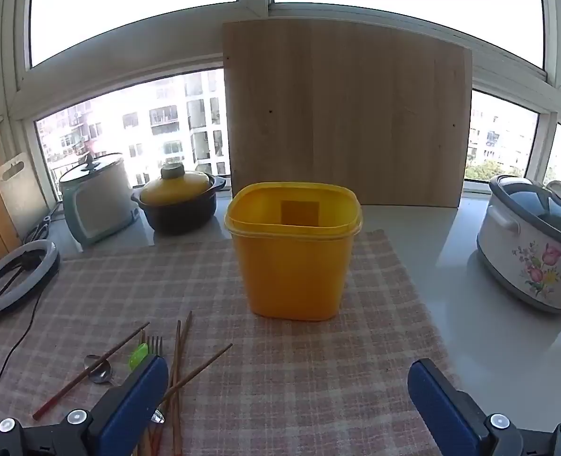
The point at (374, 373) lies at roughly 28 centimetres from the camera.
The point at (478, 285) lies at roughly 39 centimetres from the camera.
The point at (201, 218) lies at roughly 55 centimetres from the camera.
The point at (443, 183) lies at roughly 62 centimetres from the camera.
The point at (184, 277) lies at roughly 44 centimetres from the camera.
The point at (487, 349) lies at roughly 29 centimetres from the camera.
